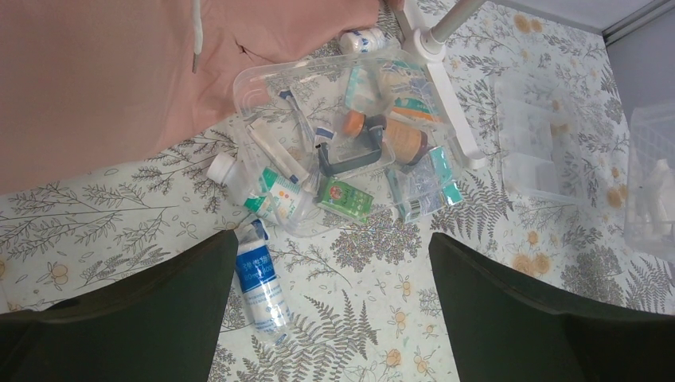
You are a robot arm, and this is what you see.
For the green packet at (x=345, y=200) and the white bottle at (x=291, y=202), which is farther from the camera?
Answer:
The green packet
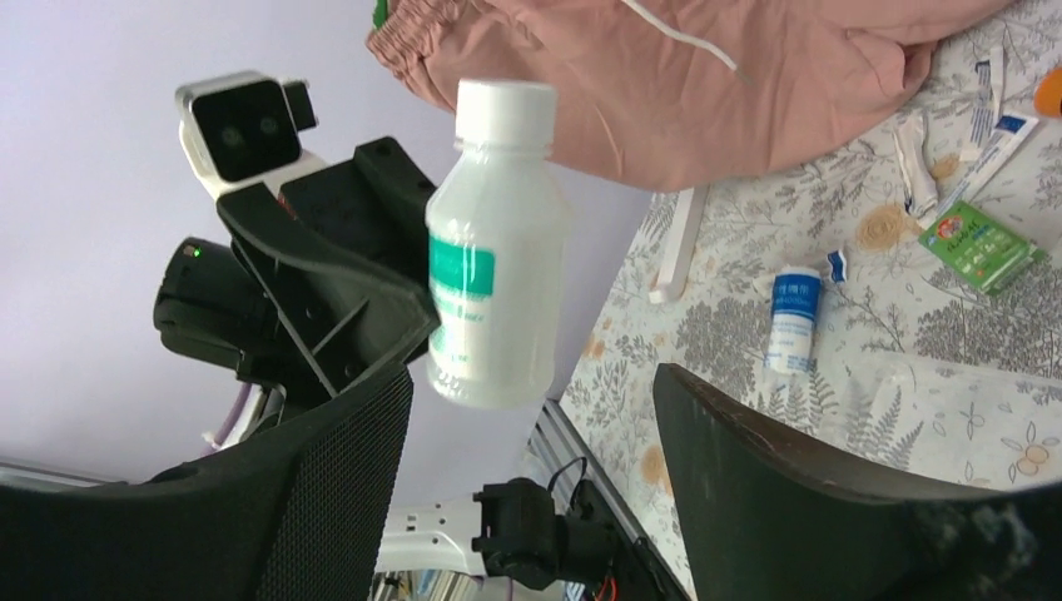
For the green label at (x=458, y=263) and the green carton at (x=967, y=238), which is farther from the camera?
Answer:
The green carton
